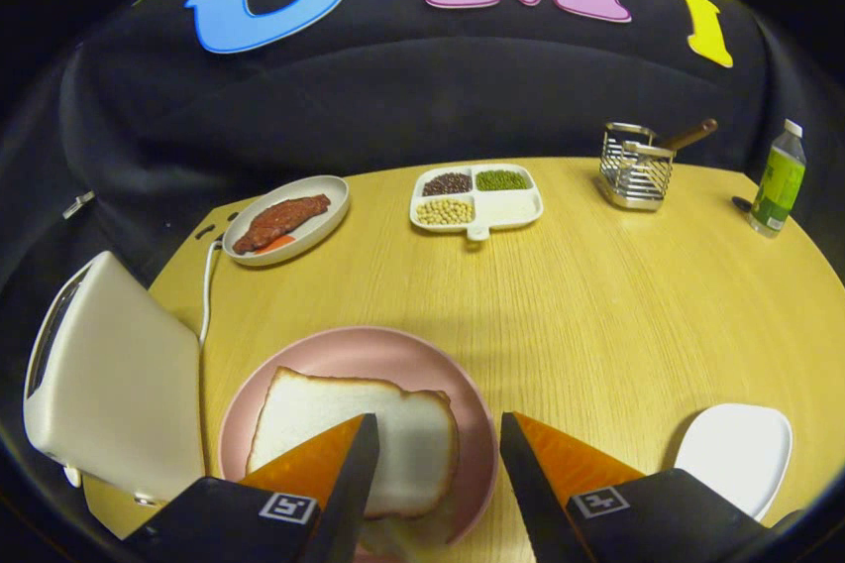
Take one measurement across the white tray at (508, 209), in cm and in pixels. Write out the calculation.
Real size ≈ 16.1 cm
Edges: (409, 207), (541, 198)
Apparent size = √((541 - 409)² + (207 - 198)²) = 132 px
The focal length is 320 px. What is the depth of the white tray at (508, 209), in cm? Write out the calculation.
Distance = focal length · real size / apparent size = 320 · 16.1 / 132 = 39.0 cm
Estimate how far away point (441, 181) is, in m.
0.42
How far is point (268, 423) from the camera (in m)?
0.19
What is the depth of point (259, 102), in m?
0.41
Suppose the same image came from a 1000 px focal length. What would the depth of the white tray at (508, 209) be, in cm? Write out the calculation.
Distance = focal length · real size / apparent size = 1000 · 16.1 / 132 = 122.0 cm
